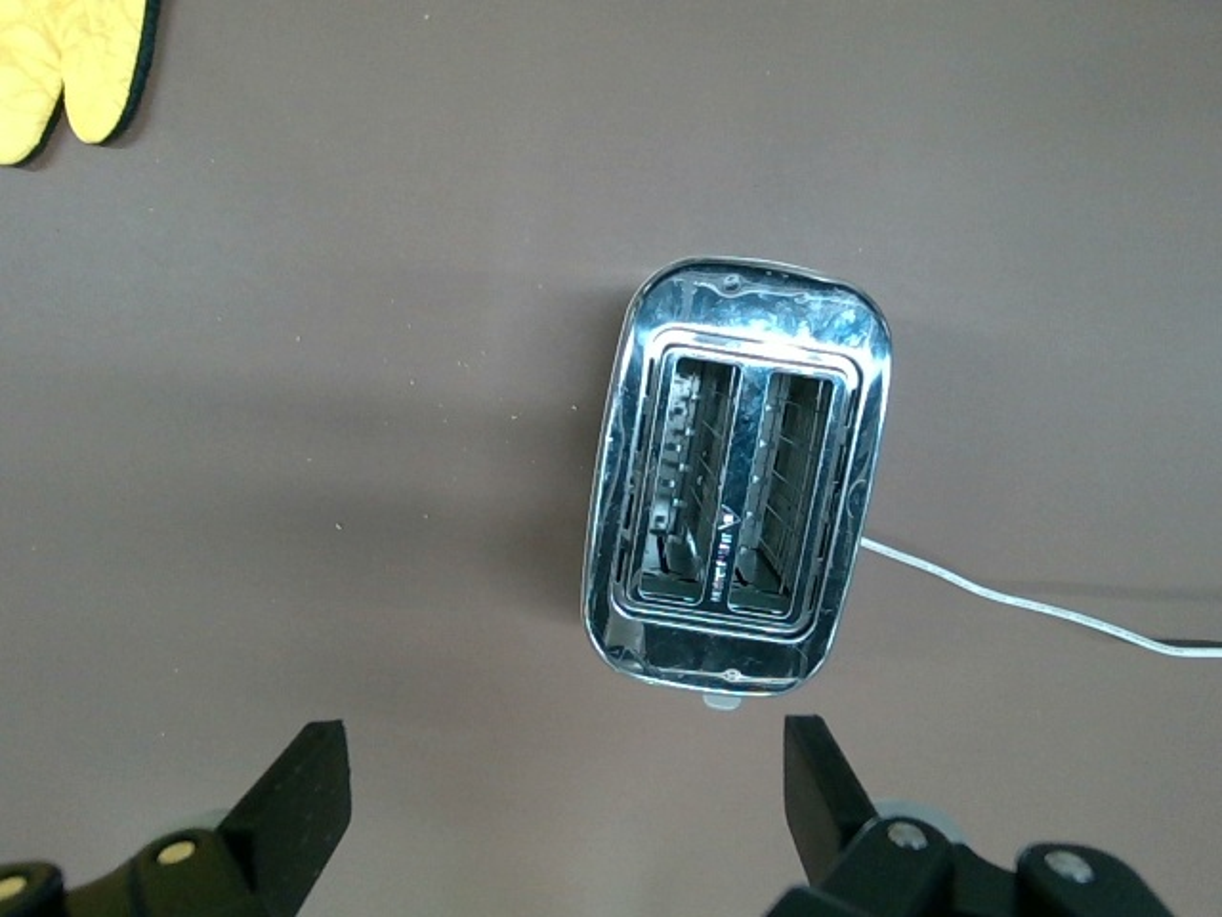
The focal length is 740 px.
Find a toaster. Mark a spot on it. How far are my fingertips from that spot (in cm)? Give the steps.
Where the fingertips would meet: pixel (566, 730), depth ~ 16.4 cm
Toaster: pixel (739, 497), depth ~ 41.9 cm
Ahead = object depth - fingertip depth = 41.9 - 16.4 = 25.5 cm
Right of the fingertips ~ 8.1 cm
Down from the fingertips ~ -3.9 cm
Straight-line distance = sqrt(ahead**2 + right**2 + down**2) = sqrt(25.5**2 + 8.1**2 + (-3.9)**2) = 27.0 cm
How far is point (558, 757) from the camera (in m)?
0.638
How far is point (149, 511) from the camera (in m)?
0.610
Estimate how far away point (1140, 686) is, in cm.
61.7
